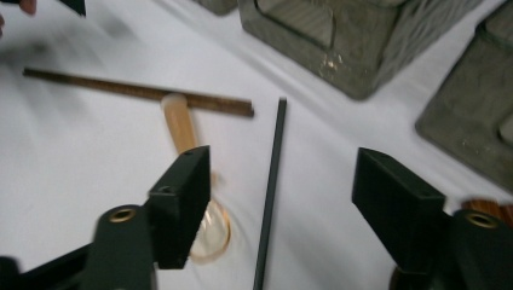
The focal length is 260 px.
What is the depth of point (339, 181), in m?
0.168
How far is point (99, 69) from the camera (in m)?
0.262
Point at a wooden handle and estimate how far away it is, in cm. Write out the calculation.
Pixel: (173, 102)
Opposite edges: (169, 126), (190, 119)
Size in pixels = sqrt((190 - 169)^2 + (126 - 119)^2) = 22 px
True size ≈ 1.6 cm
Distance from the camera = focal length * true size / size in pixels = 260 * 1.6 / 22 = 18.9 cm
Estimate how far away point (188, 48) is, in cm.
26.0
